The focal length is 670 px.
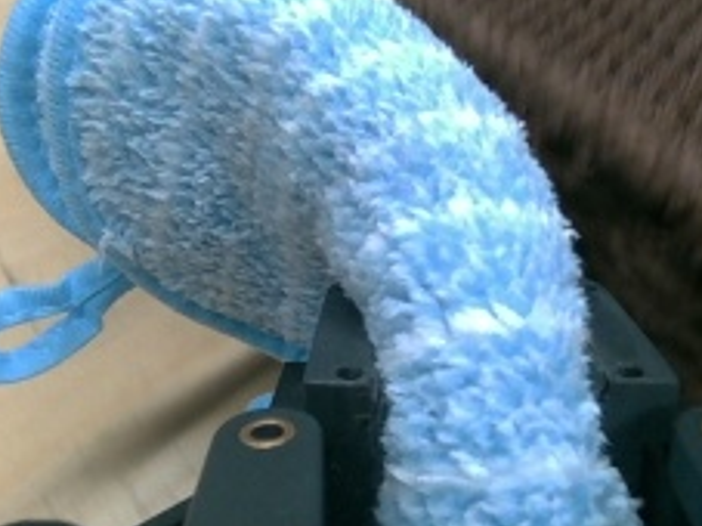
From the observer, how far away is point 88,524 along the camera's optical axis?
0.181 metres

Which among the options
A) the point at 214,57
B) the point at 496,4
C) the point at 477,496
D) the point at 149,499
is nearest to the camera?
the point at 477,496

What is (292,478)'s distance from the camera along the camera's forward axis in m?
0.065

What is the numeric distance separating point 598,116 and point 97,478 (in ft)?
0.534

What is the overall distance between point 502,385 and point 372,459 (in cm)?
1.7

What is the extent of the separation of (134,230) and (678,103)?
0.784ft

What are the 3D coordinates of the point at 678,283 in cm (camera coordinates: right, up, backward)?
(4.3, -0.3, -8.5)

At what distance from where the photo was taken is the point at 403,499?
0.070m

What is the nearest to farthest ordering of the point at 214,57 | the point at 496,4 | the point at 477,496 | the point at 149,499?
the point at 477,496, the point at 214,57, the point at 149,499, the point at 496,4

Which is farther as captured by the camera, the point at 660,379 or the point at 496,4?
the point at 496,4

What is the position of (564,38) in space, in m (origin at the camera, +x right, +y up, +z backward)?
(0.096, 0.100, -0.298)

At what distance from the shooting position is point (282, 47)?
0.285ft

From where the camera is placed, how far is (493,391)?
7.1cm

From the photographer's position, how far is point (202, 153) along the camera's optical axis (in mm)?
102

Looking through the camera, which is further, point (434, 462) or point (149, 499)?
point (149, 499)

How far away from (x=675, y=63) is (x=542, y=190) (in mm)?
253

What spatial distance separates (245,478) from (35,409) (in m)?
0.160

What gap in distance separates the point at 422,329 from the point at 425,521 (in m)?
0.020

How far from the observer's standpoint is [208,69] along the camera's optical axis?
94 mm

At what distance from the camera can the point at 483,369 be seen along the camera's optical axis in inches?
2.82

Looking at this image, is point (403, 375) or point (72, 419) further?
point (72, 419)

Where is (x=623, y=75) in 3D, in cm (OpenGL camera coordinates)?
(11.8, 8.1, -28.5)

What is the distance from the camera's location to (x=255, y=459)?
0.223ft
